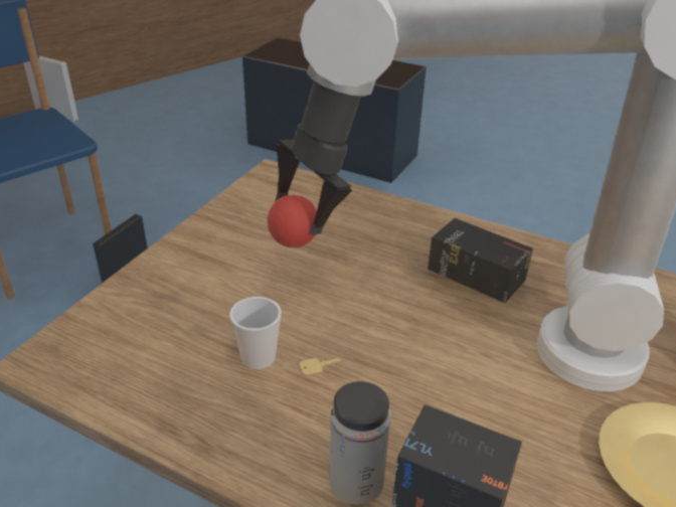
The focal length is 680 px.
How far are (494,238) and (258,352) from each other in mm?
413

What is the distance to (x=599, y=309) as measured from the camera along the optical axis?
0.819 meters

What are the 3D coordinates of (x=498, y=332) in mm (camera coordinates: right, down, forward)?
(228, 112, 967)

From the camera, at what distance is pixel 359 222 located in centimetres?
118.9

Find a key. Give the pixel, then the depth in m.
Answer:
(315, 365), 0.901 m

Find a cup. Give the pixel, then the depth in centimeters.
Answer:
(259, 340), 85.8 centimeters

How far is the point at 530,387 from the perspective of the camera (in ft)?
2.898

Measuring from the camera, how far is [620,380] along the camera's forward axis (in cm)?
86.7

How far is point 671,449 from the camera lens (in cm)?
80.5

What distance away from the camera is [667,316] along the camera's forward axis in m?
1.005

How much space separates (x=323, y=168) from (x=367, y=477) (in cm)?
36.3

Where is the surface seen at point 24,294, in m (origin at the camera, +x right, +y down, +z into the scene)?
(-1.087, 0.141, 2.318)

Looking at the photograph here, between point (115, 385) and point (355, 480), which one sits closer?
point (355, 480)

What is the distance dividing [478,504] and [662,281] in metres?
0.650

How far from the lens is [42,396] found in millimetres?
849

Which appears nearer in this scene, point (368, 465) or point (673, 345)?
point (368, 465)

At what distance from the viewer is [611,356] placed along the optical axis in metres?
0.882

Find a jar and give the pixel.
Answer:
(358,442)

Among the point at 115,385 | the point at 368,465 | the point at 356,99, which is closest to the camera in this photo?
the point at 368,465

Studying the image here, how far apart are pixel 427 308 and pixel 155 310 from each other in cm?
40.1
